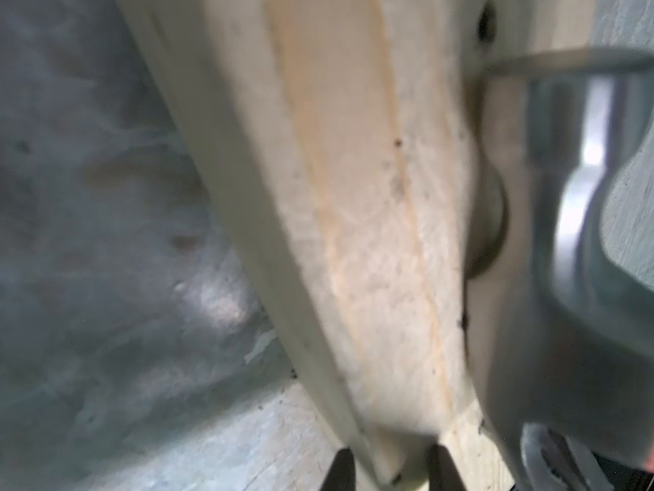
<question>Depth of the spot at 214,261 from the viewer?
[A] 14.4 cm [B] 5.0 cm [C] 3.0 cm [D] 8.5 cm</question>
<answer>D</answer>
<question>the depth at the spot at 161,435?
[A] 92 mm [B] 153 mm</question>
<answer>A</answer>
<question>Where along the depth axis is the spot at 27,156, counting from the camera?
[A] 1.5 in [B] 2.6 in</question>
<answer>B</answer>
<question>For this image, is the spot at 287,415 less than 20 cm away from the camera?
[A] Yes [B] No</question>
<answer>A</answer>
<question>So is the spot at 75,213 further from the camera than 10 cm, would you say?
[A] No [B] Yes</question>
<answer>A</answer>
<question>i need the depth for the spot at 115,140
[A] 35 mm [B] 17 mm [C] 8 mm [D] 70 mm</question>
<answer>D</answer>
